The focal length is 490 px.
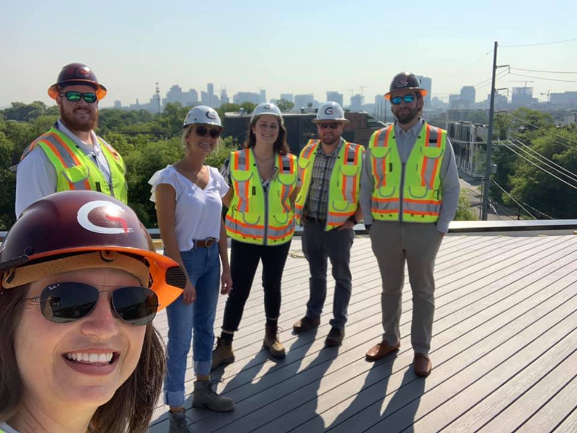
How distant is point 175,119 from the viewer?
71.0m

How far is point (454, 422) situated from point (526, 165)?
140 ft

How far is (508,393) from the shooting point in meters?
3.00

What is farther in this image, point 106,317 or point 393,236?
point 393,236

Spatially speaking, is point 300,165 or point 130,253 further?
point 300,165

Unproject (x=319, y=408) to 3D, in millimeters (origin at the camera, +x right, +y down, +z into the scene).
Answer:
(184, 1139, 2893)

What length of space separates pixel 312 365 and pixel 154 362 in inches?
88.7

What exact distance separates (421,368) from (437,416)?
442mm

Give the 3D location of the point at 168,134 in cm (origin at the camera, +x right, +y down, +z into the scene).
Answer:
(-1571, -1075, 6369)

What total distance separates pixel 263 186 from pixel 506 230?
4678 millimetres

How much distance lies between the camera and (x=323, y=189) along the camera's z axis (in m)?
3.76

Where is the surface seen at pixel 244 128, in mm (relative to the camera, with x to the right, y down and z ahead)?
(-4202, -8490, 46875)

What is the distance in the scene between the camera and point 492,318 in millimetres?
4062

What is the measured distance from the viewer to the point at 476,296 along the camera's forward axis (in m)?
4.53

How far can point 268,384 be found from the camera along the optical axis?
313 cm

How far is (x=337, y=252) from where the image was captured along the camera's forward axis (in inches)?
146

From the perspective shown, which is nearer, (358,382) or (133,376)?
(133,376)

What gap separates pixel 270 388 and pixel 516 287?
114 inches

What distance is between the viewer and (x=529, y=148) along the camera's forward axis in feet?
144

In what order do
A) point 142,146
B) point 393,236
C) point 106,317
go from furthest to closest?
point 142,146
point 393,236
point 106,317

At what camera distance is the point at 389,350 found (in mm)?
3486

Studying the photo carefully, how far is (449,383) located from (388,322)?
0.58 meters

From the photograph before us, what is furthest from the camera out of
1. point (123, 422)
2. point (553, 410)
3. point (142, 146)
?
point (142, 146)
